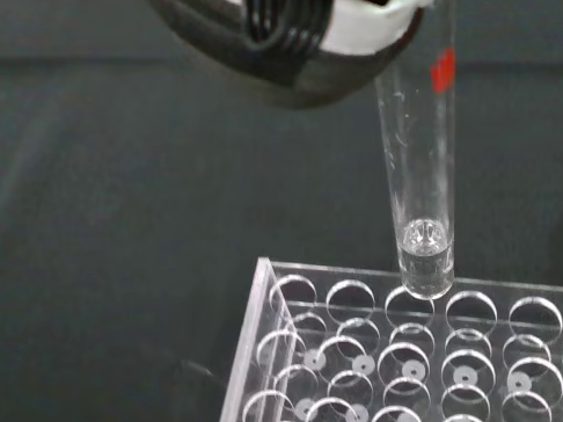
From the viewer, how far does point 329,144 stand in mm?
423

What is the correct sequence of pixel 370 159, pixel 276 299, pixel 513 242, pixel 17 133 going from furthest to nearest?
pixel 17 133 > pixel 370 159 > pixel 513 242 > pixel 276 299

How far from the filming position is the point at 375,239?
1.249 feet

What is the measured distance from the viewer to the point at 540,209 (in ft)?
1.224

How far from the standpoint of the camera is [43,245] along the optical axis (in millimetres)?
417

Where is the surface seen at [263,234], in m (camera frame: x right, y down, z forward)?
(-0.010, 0.013, 0.395)

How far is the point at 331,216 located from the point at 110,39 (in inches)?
8.83

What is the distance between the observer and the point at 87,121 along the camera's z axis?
467mm

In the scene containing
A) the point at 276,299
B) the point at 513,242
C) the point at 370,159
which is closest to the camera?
the point at 276,299

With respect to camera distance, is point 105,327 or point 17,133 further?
point 17,133

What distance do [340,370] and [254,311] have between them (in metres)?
0.074

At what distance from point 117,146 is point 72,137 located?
0.109 ft

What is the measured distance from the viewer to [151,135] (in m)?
0.451

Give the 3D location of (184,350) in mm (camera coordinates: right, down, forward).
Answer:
(-49, 71, 364)

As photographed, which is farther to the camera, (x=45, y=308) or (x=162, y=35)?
(x=162, y=35)

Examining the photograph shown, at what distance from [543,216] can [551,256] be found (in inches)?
0.98

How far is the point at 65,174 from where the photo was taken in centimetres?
44.5

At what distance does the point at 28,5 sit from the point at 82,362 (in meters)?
0.304

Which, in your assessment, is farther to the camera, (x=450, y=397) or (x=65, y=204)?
(x=65, y=204)

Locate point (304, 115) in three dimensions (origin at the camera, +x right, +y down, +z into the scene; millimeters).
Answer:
(14, -60, 439)

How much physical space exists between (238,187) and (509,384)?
0.611 feet

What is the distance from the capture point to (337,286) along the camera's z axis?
31.2cm

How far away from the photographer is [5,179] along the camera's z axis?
1.479 feet
